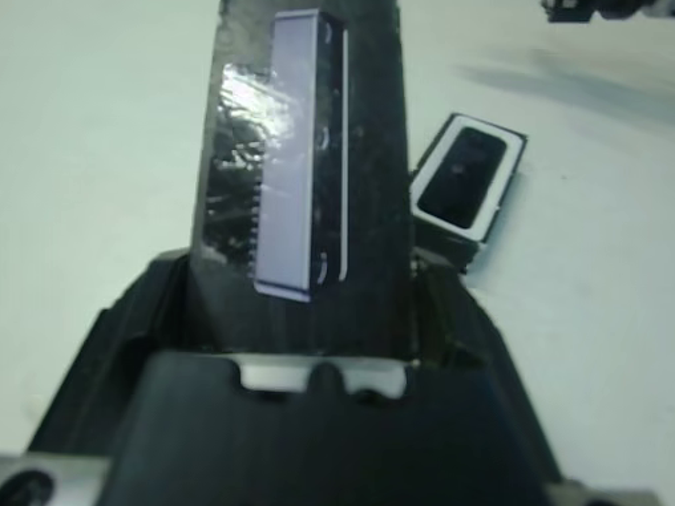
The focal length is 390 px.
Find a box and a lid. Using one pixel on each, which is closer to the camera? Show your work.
Box: pixel (467, 181), depth ≈ 23.2 cm
Lid: pixel (302, 169), depth ≈ 10.6 cm
Depths: 10.6 < 23.2
Closer: lid
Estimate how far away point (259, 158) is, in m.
0.107
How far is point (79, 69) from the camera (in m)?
0.314
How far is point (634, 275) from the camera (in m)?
0.229
